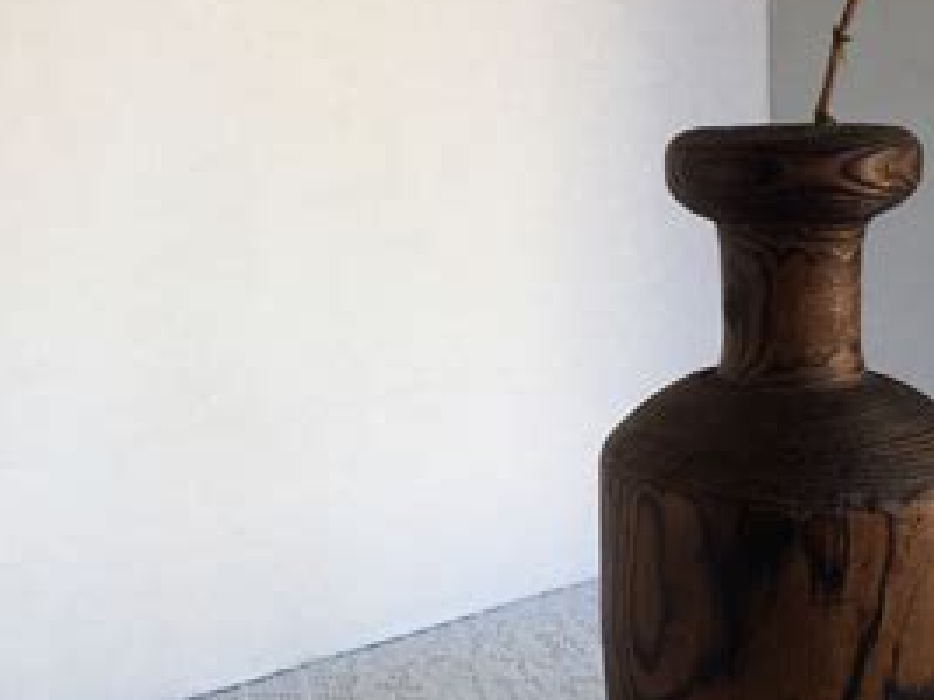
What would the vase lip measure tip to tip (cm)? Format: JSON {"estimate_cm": 6.6}
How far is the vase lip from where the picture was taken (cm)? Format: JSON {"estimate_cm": 72.8}
